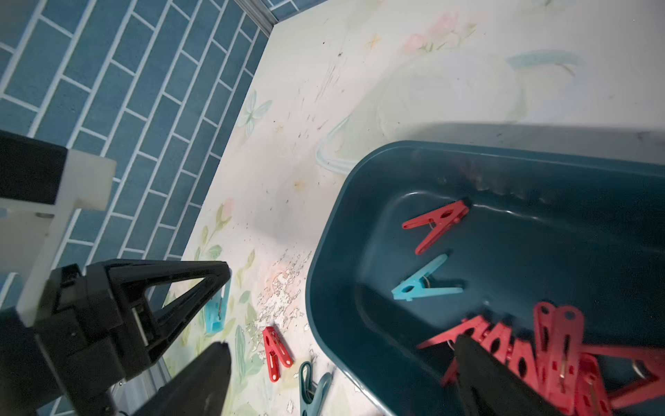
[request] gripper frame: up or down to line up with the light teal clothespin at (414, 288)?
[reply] down
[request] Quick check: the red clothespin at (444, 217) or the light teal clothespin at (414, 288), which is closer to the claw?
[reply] light teal clothespin
